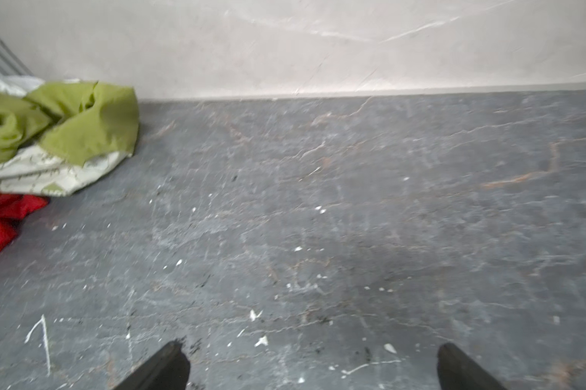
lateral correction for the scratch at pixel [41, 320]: left
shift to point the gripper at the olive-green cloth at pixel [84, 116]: left: 30.4 cm; up: 3.5 cm
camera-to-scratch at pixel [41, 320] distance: 27.7 cm
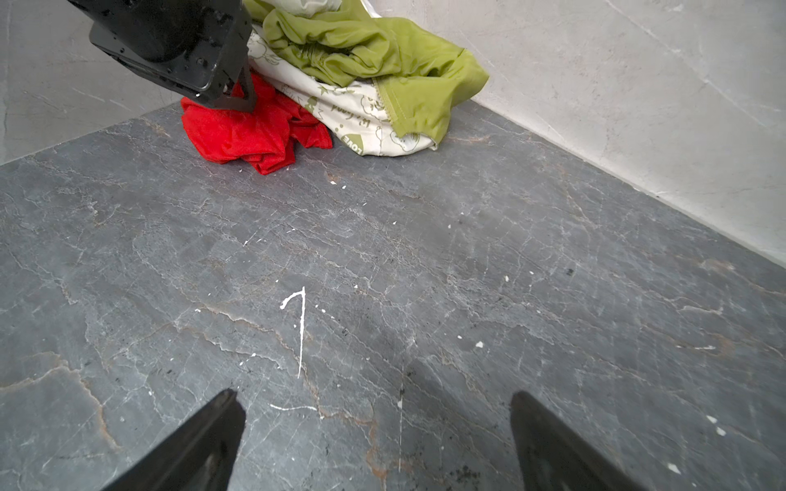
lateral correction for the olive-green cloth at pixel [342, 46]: left
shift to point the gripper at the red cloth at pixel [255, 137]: left: 12.2 cm; up: 5.3 cm
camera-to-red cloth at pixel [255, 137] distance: 28.6 cm
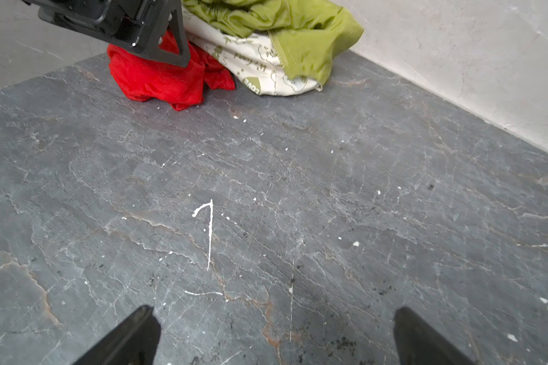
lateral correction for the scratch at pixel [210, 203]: left
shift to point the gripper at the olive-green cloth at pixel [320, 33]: right: 6.2 cm; up: 10.4 cm
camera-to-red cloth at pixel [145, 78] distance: 30.5 cm
